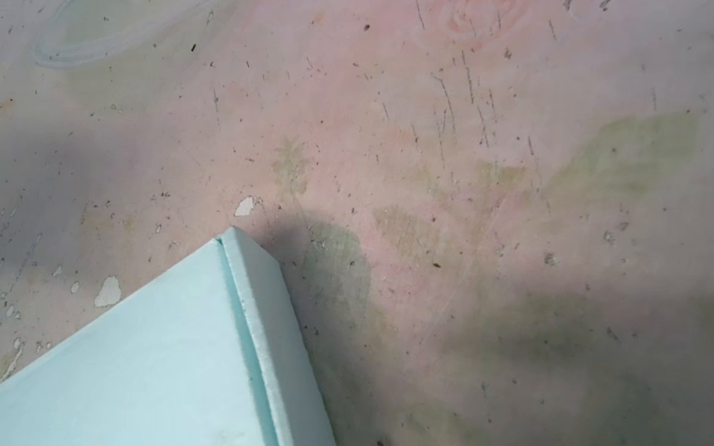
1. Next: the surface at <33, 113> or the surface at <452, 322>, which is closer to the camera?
surface at <452, 322>
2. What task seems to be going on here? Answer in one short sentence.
No clear task is visible; a pale blue object is just resting on or held over a worn surface.
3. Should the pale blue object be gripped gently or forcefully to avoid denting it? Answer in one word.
Gently
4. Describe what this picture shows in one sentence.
A pale blue, box-like object with a seam near its edge sits on a worn, scratched pinkish surface with faded green leaf-like patterns.
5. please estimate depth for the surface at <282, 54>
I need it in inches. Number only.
9.7
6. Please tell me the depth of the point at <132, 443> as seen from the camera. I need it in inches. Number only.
5.6
